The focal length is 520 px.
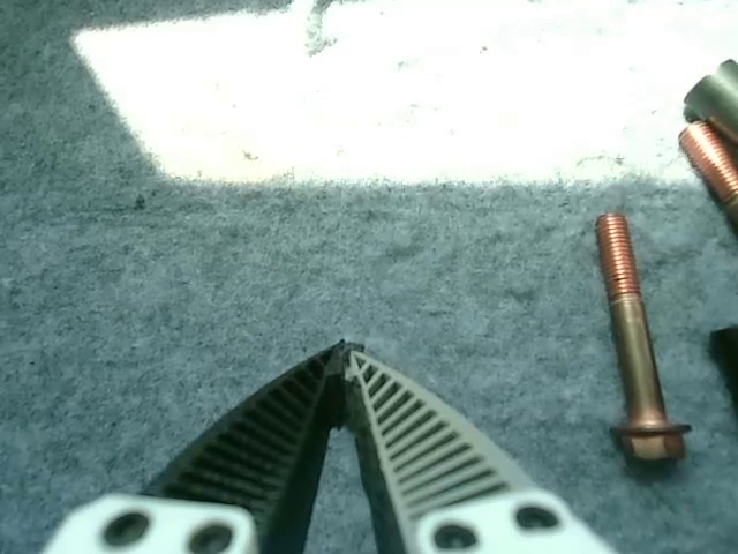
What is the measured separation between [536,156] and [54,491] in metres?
0.201

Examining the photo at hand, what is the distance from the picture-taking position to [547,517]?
0.240ft

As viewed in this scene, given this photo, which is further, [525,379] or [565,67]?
[565,67]

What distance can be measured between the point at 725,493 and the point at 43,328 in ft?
0.755

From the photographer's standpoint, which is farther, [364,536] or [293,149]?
[293,149]

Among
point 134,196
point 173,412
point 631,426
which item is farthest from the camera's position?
point 134,196

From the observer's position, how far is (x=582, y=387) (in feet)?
0.520

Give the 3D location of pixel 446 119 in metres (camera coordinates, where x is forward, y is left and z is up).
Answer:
(0.190, -0.028, 0.056)

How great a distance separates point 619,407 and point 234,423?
0.381 feet

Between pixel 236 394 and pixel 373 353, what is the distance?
0.048 meters

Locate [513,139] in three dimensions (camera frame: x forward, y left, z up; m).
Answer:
(0.184, -0.051, 0.048)

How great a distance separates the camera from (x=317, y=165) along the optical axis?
19.3cm

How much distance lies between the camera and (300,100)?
20.2 cm

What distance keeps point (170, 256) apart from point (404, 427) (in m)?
0.130

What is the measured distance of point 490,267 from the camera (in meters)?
0.173

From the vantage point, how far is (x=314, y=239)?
186mm

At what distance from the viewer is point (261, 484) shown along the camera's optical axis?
0.084 meters

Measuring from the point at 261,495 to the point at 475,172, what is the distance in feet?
0.442

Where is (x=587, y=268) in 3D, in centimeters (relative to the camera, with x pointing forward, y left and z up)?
(16.7, -7.0, 0.2)

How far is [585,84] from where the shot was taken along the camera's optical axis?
0.185m

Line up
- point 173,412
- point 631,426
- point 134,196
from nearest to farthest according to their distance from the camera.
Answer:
1. point 631,426
2. point 173,412
3. point 134,196

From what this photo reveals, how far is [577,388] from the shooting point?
0.159 meters
